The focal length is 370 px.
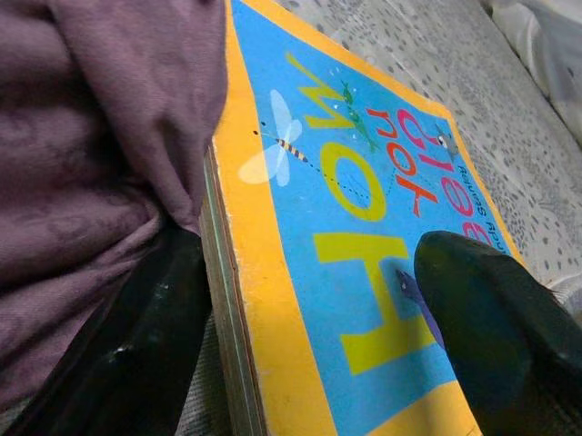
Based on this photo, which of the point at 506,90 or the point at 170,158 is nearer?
the point at 170,158

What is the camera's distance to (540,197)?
1.107 ft

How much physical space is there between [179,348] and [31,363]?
2.6 centimetres

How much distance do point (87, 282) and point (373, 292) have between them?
0.073 metres

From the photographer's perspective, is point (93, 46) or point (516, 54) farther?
point (516, 54)

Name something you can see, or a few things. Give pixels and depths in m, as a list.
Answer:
- cover [336,227]: 0.110 m

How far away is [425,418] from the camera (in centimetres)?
9.7

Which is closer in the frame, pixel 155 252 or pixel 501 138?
pixel 155 252

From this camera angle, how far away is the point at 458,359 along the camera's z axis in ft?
0.265

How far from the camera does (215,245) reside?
85 millimetres

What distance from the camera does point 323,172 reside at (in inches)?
4.67

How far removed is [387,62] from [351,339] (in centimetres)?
21.8

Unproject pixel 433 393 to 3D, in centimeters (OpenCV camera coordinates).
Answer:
(4.0, 4.9, 10.3)

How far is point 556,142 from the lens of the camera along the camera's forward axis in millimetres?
513

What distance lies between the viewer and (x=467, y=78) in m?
0.377

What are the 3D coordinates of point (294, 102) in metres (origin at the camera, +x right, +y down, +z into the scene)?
(0.000, -0.040, 0.128)

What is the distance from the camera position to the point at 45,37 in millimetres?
62
